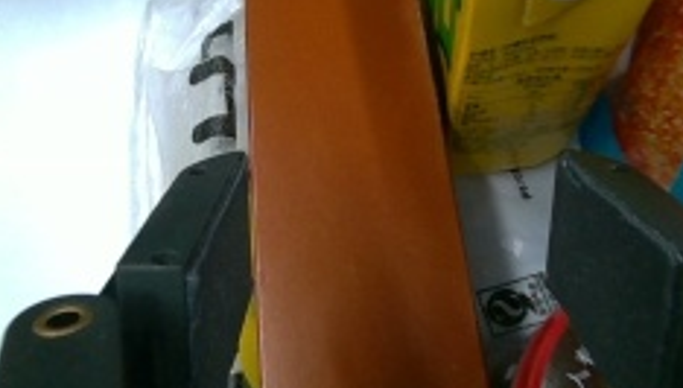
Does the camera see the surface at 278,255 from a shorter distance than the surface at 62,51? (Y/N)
Y.
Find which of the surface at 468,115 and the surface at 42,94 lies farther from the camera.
The surface at 42,94.
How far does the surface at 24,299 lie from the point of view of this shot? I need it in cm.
20.7 centimetres.
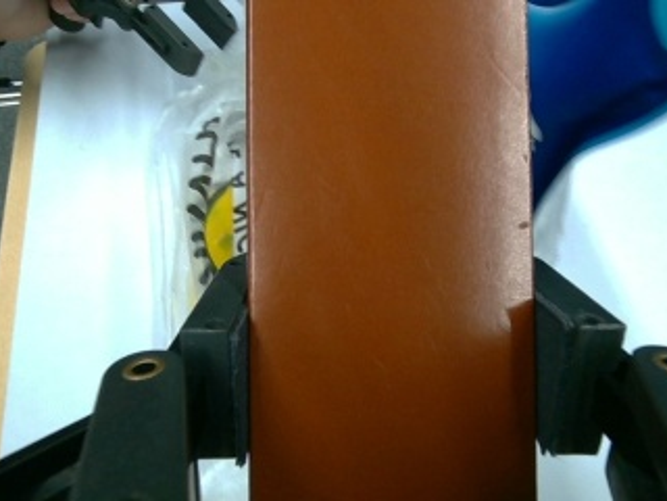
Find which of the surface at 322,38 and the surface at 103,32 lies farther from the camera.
The surface at 103,32.
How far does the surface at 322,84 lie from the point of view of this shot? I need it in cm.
7.7 centimetres.
